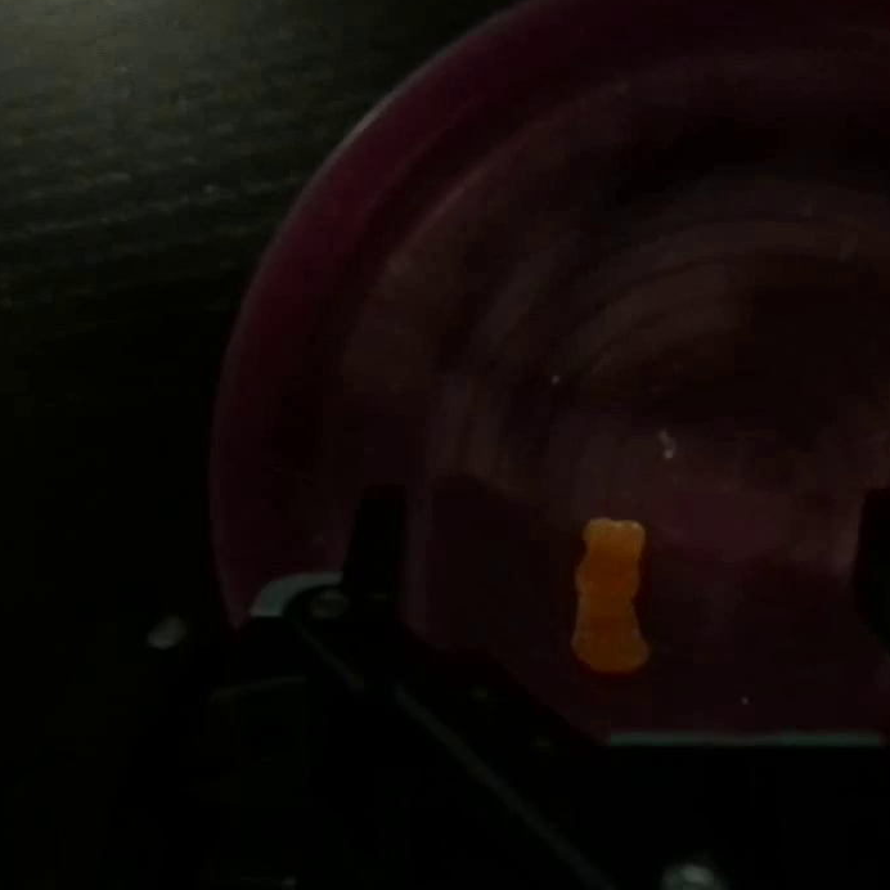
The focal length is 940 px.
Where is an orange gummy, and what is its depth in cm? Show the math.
Position in the image: (612, 594)
Edges: (610, 518), (610, 674)
Size in the image = 674 - 518 = 156 px
Actual size ~ 3.1 cm
Distance from the camera = focal length * actual size / size in the image = 940 * 3.1 / 156 = 18.7 cm
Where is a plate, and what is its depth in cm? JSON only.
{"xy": [452, 228], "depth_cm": 16.2}
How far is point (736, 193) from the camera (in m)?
0.158
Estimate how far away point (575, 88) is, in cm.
15.1
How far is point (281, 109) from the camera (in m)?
0.157
